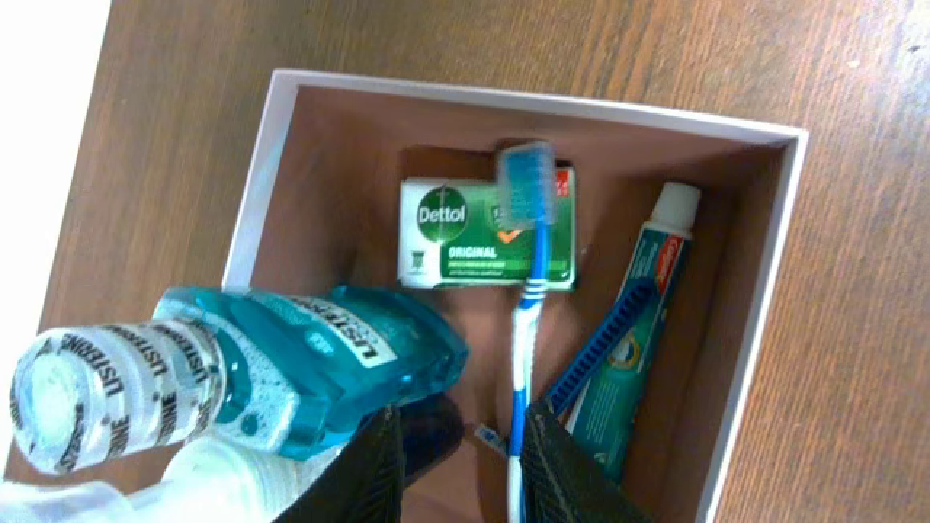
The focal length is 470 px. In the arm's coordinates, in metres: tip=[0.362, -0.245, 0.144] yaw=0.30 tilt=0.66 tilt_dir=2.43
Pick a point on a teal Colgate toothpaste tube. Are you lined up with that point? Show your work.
Teal Colgate toothpaste tube: pixel (602, 416)
Where the gripper would land if it went straight down: (575, 358)
Error right in the picture: about 0.013 m
Error up in the picture: about -0.025 m
Picture right, in the arm's axes = (cos(yaw), sin(yaw)) = (cos(0.30), sin(0.30)) = (0.955, 0.296)
Picture up, in the arm's axes = (-sin(yaw), cos(yaw)) = (-0.296, 0.955)
Move = error right * picture right + error up * picture up = 0.013 * (0.955, 0.296) + (-0.025) * (-0.296, 0.955) = (0.020, -0.020) m
New position = tip + move = (0.362, -0.245) + (0.020, -0.020) = (0.382, -0.265) m
Distance to move = sqrt(0.020^2 + (-0.020)^2) = 0.028 m
Lined up (within 0.02 m)? 0.028 >= 0.02, so no
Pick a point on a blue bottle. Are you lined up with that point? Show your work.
Blue bottle: pixel (259, 365)
Where the gripper would land if it went straight down: (575, 358)
Error right in the picture: about -0.068 m
Error up in the picture: about 0.007 m
Picture right, in the arm's axes = (cos(yaw), sin(yaw)) = (cos(0.30), sin(0.30)) = (0.955, 0.296)
Picture up, in the arm's axes = (-sin(yaw), cos(yaw)) = (-0.296, 0.955)
Move = error right * picture right + error up * picture up = -0.068 * (0.955, 0.296) + 0.007 * (-0.296, 0.955) = (-0.067, -0.013) m
New position = tip + move = (0.362, -0.245) + (-0.067, -0.013) = (0.295, -0.258) m
Distance to move = sqrt((-0.067)^2 + (-0.013)^2) = 0.068 m
Lined up (within 0.02 m)? 0.068 >= 0.02, so no
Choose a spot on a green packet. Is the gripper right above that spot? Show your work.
Green packet: pixel (457, 249)
Where the gripper would land if it went straight down: (575, 358)
Error right in the picture: about -0.051 m
Error up in the picture: about 0.051 m
Picture right, in the arm's axes = (cos(yaw), sin(yaw)) = (cos(0.30), sin(0.30)) = (0.955, 0.296)
Picture up, in the arm's axes = (-sin(yaw), cos(yaw)) = (-0.296, 0.955)
Move = error right * picture right + error up * picture up = -0.051 * (0.955, 0.296) + 0.051 * (-0.296, 0.955) = (-0.064, 0.034) m
New position = tip + move = (0.362, -0.245) + (-0.064, 0.034) = (0.298, -0.211) m
Distance to move = sqrt((-0.064)^2 + 0.034^2) = 0.072 m
Lined up (within 0.02 m)? 0.072 >= 0.02, so no
